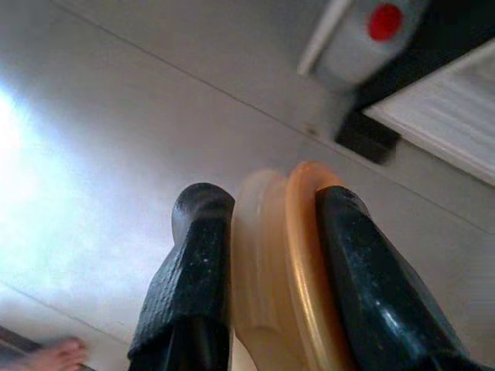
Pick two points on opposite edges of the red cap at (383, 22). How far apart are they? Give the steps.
Real size ~ 4.3 cm
Edges: (370, 16), (398, 30)
Size in the image = sqrt((398 - 370)**2 + (30 - 16)**2) = 31 px
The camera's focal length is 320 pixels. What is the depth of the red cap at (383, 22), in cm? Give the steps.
Distance = focal length * real size / size in the image = 320 * 4.3 / 31 = 44.4 cm
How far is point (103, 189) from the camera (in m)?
0.669
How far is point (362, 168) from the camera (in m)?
0.663
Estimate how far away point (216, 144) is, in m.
0.665
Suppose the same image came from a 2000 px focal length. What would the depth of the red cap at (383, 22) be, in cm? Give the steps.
Distance = focal length * real size / size in the image = 2000 * 4.3 / 31 = 277.4 cm
